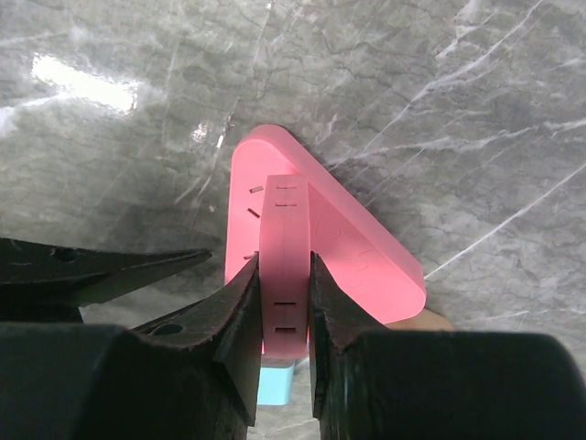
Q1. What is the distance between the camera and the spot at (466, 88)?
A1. approx. 7.6 in

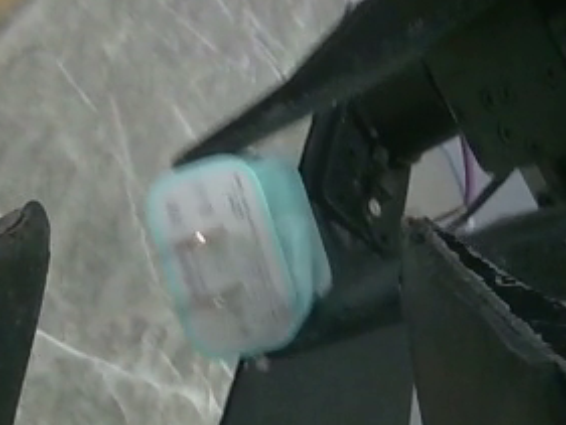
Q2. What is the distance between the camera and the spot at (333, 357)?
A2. approx. 16.7 in

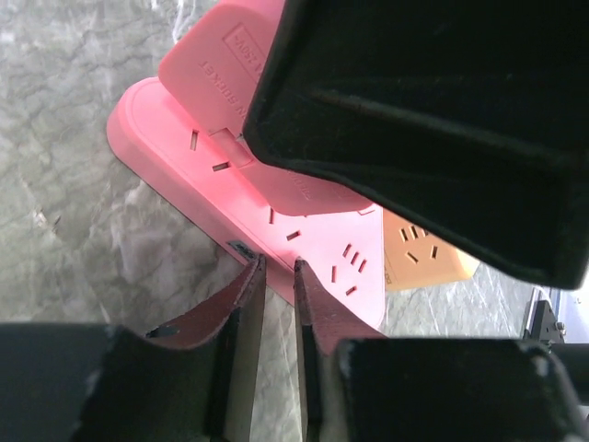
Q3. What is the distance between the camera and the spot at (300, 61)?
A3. approx. 2.9 in

